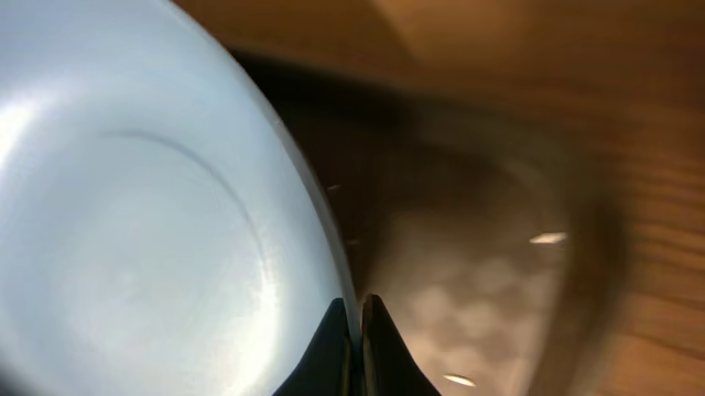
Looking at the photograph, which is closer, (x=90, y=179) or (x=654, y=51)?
(x=654, y=51)

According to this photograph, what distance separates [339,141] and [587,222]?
9.1 centimetres

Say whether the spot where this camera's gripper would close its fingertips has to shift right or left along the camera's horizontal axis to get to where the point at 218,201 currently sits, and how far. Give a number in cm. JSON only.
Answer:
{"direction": "left", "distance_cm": 4.7}

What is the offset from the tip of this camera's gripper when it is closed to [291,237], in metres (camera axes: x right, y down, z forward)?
(-0.020, -0.021, 0.029)

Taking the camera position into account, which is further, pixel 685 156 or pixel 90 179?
pixel 90 179

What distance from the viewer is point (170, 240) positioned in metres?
0.138

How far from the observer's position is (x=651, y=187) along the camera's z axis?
0.119 metres

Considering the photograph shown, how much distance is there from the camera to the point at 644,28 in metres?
0.115

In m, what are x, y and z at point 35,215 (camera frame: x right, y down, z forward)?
(-0.130, 0.008, 0.147)

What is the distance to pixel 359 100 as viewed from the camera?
0.424 feet

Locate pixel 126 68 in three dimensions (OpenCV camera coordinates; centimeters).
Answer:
(-7.8, -4.4, 12.3)

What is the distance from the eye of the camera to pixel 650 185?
0.392 feet

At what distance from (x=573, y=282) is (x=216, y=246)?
12.9 centimetres

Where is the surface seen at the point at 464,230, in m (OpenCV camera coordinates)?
(0.041, 0.012, 0.128)

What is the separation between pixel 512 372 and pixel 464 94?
4.05 inches

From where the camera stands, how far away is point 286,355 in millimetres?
129

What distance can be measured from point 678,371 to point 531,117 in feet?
0.337

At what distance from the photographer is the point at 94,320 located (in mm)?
149

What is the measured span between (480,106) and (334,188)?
59 millimetres

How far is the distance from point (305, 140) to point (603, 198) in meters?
0.106

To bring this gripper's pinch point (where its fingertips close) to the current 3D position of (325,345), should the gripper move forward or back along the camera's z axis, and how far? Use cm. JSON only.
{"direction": "back", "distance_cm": 2.7}

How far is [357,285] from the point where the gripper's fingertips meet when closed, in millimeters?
41

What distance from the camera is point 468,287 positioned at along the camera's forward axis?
0.130 m

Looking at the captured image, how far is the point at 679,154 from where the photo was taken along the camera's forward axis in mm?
117
